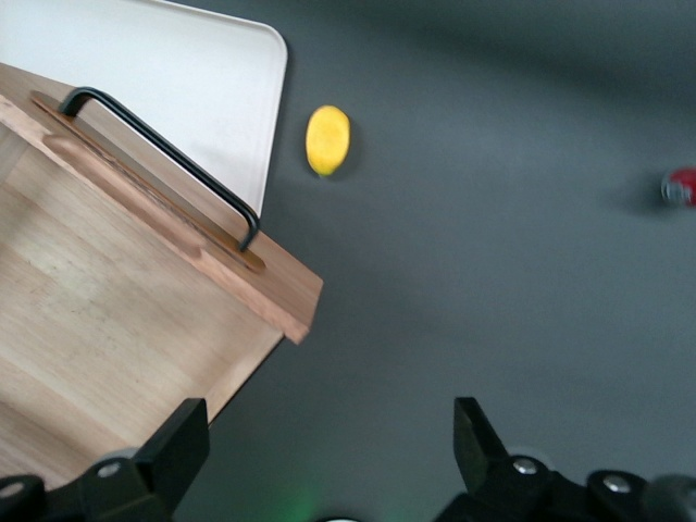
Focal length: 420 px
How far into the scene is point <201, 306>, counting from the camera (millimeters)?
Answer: 381 mm.
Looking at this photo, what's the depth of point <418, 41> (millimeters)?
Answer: 529 mm.
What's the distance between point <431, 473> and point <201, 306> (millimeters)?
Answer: 517 mm.
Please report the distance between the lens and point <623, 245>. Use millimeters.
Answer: 594 mm.
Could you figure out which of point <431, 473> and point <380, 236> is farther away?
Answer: Point <431, 473>.
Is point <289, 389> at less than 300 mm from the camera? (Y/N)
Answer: N.
